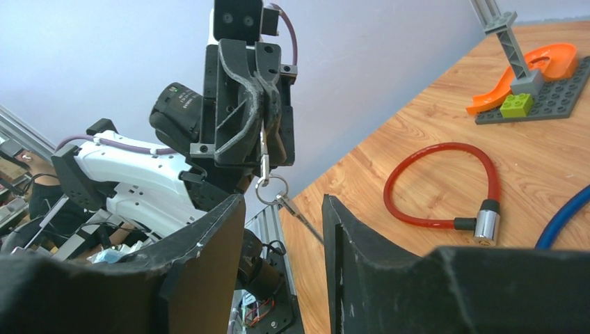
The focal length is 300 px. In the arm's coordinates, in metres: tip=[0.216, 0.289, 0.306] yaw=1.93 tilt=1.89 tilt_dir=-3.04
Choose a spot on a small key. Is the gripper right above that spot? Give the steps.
Small key: pixel (264, 149)
Spot straight below the gripper: below the picture
Offset right in the picture ~ -0.005 m
Offset up in the picture ~ 0.044 m
Picture right, in the arm's axes = (cos(yaw), sin(yaw)) = (cos(1.93), sin(1.93)) = (-0.352, 0.936)
Picture up, in the arm's axes = (-sin(yaw), cos(yaw)) = (-0.936, -0.352)
Move = offset right * picture right + offset up * picture up = -0.005 * (-0.352, 0.936) + 0.044 * (-0.936, -0.352) = (-0.039, -0.020) m
Target = tip + move = (0.216, 0.289) + (-0.039, -0.020) = (0.177, 0.269) m
Distance to move = sqrt((-0.039)**2 + (-0.020)**2) = 0.044 m
Lined up (within 0.02 m)? 0.044 >= 0.02, so no
